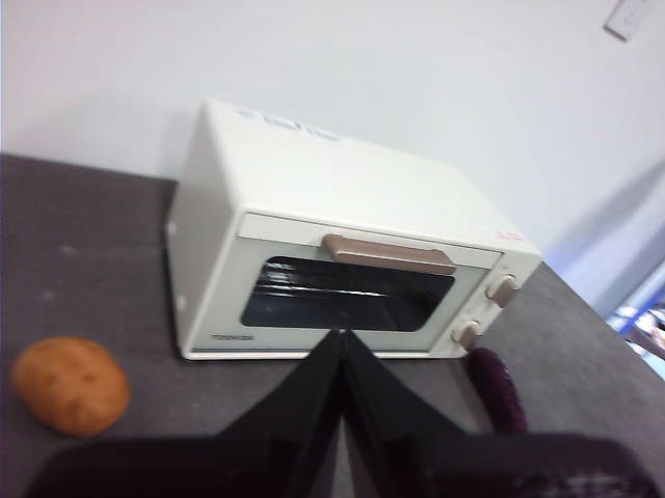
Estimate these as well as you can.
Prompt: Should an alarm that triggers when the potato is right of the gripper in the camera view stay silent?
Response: Yes

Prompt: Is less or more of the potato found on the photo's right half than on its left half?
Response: Less

